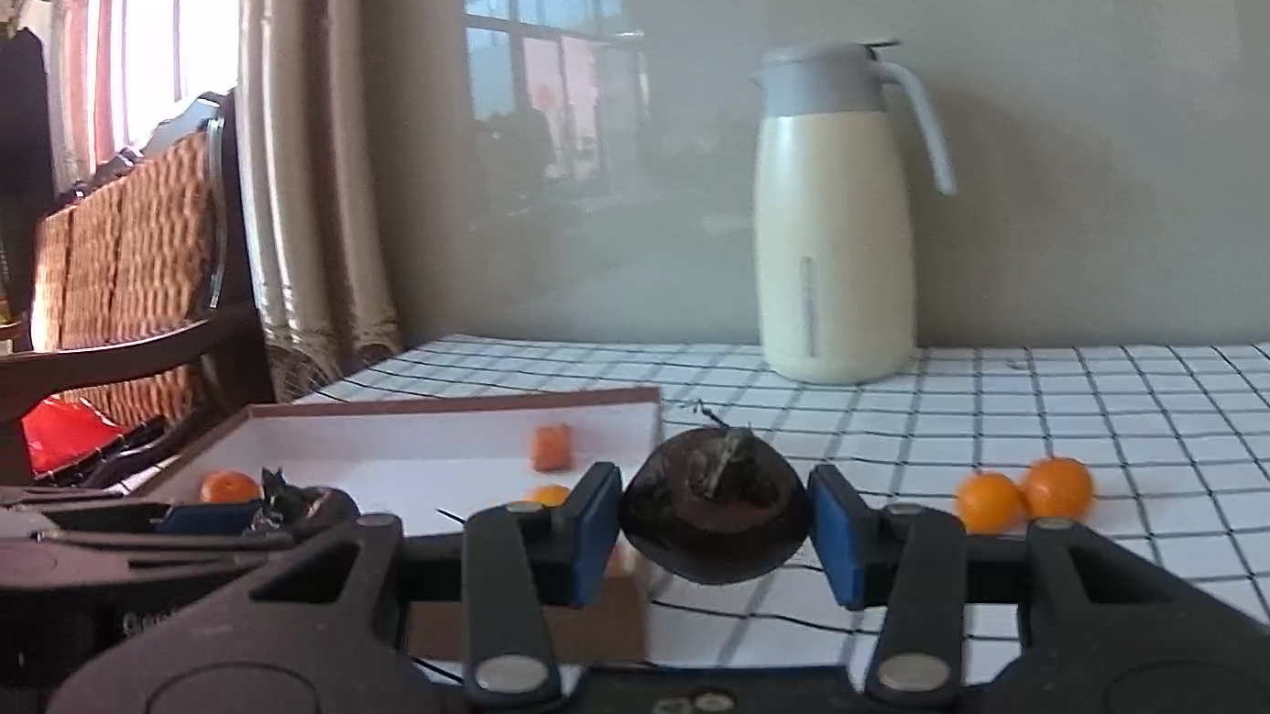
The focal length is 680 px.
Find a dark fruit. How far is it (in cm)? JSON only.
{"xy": [714, 507], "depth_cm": 12.4}
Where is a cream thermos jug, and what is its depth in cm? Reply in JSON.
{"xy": [831, 209], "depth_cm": 51.4}
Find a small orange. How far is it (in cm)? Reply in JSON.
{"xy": [989, 503], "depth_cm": 30.7}
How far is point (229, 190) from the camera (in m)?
0.782
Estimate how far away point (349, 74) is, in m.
0.732
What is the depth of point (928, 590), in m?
0.072
